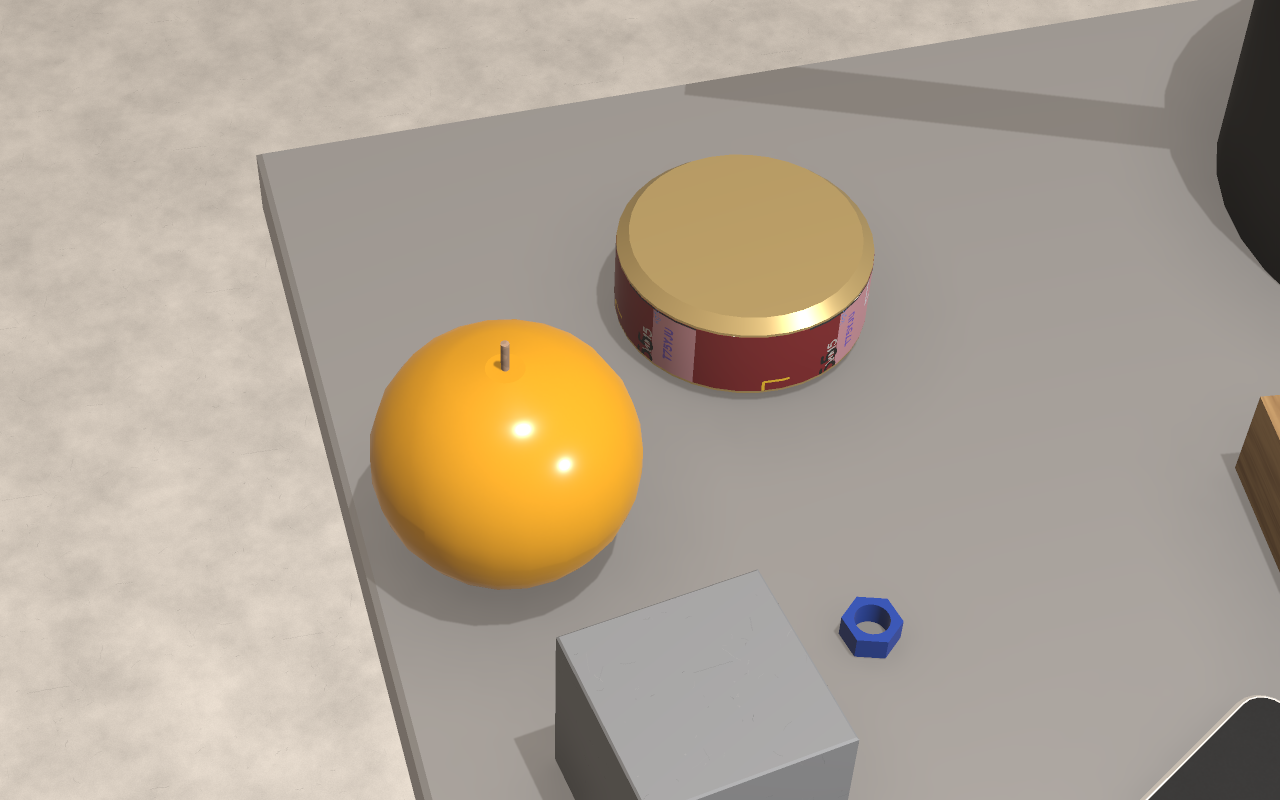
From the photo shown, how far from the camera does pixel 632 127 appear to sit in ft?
2.682

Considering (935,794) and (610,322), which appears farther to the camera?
(610,322)

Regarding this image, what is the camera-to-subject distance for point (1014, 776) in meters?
0.636

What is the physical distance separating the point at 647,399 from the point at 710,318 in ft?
0.127

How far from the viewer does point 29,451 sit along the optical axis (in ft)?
6.295

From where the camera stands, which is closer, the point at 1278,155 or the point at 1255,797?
the point at 1255,797

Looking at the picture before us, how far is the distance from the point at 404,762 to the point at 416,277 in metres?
1.018

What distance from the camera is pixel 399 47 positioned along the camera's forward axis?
7.535ft

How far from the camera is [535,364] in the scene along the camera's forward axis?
63.6cm

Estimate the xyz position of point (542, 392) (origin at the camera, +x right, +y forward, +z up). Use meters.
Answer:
(-0.028, 0.631, 0.002)

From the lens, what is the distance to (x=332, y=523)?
1.877 meters

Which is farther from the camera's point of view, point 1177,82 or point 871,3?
point 871,3

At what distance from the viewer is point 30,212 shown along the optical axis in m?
2.116

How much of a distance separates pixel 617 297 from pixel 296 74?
1.587 metres

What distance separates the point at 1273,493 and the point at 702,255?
0.636ft

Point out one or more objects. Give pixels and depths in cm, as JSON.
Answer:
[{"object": "can", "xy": [742, 273], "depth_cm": 71.9}]

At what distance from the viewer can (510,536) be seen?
629 mm

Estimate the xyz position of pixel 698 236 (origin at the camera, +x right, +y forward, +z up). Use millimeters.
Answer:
(19, 730, 53)
